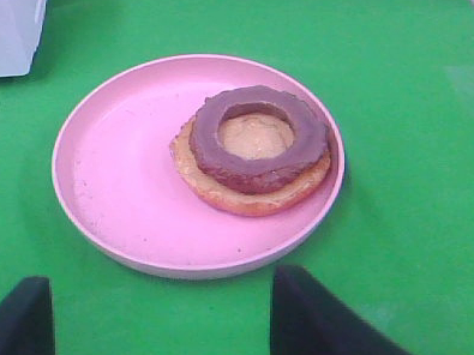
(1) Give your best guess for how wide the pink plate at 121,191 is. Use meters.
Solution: 0.211 m
